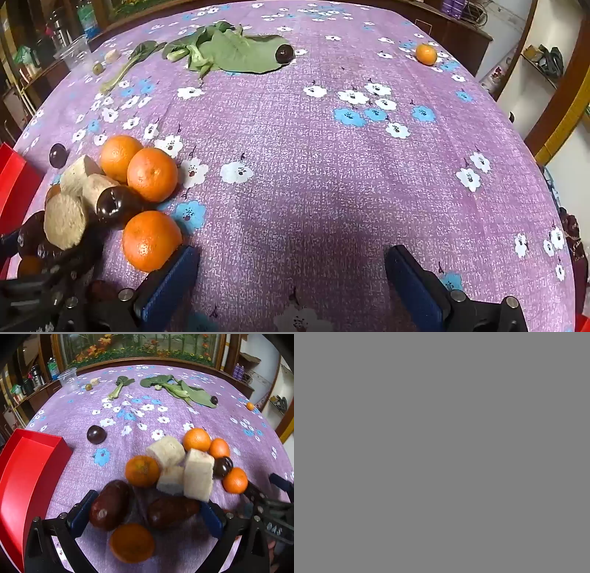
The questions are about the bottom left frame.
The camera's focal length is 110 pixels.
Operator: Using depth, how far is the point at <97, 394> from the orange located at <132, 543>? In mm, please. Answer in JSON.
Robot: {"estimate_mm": 314}
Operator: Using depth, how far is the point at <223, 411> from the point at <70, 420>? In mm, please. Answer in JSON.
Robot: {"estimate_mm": 351}
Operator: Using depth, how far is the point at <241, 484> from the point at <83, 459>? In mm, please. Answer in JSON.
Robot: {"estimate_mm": 202}
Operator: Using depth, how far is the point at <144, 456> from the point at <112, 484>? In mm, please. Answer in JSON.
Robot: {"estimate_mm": 40}
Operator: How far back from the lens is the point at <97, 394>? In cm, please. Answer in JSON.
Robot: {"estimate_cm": 24.4}
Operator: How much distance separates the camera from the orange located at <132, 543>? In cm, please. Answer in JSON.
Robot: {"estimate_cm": 6.6}
